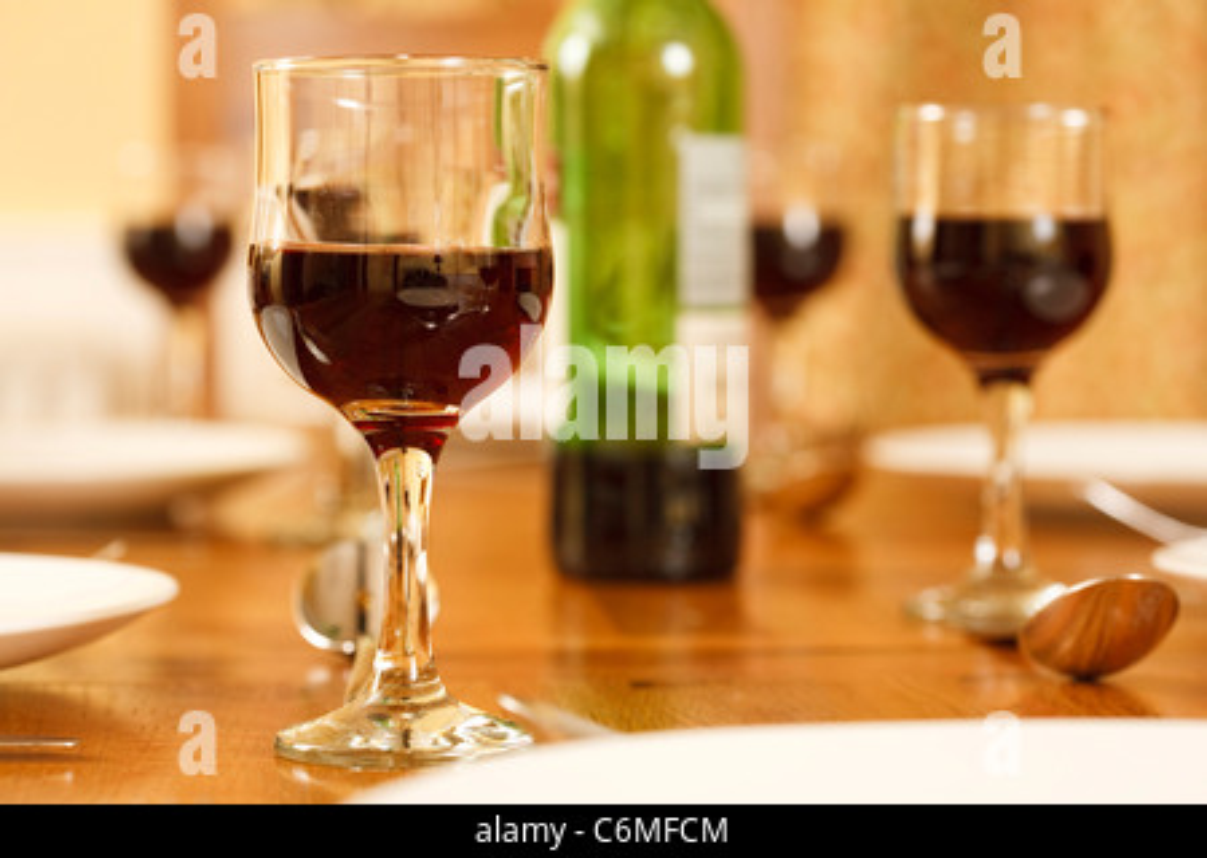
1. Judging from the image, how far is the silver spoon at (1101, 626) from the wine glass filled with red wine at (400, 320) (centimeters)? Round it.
21 centimeters.
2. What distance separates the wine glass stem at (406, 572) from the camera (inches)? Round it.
29 inches.
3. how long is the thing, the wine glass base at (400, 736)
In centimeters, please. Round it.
6 centimeters.
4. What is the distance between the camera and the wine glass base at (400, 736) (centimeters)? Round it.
73 centimeters.
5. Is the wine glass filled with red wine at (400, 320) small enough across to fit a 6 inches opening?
Yes.
